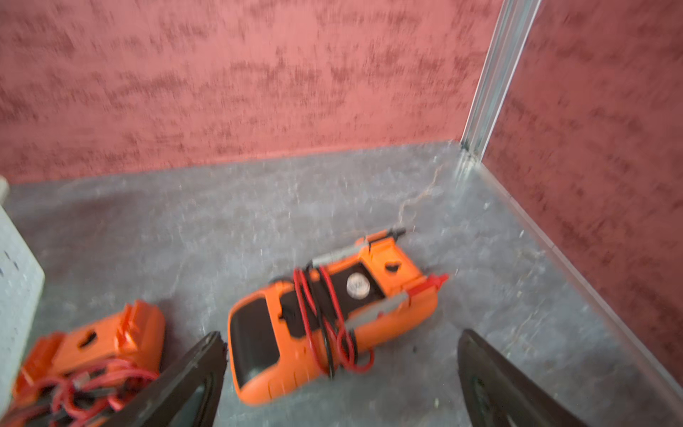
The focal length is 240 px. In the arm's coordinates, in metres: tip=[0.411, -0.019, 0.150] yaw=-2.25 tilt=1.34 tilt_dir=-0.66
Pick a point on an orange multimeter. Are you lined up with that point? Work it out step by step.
Orange multimeter: at (325, 317)
Spot straight below the gripper: (351, 424)
Error right in the image ≈ -0.015 m
Error up in the image ≈ 0.049 m
Image right, in the arm's axes = (cos(yaw), sin(yaw)) = (cos(-2.25), sin(-2.25)) = (-0.628, -0.778)
Image up, in the arm's axes = (-sin(yaw), cos(yaw)) = (0.778, -0.628)
Move = error right * image right + error up * image up = -0.015 * (-0.628, -0.778) + 0.049 * (0.778, -0.628) = (0.048, -0.019) m
New position = tip + move = (0.411, -0.019) + (0.048, -0.019) = (0.459, -0.038) m
Length of the move = sqrt(0.048^2 + (-0.019)^2) = 0.052 m
Lined up (within 0.02 m)? 0.052 >= 0.02, so no
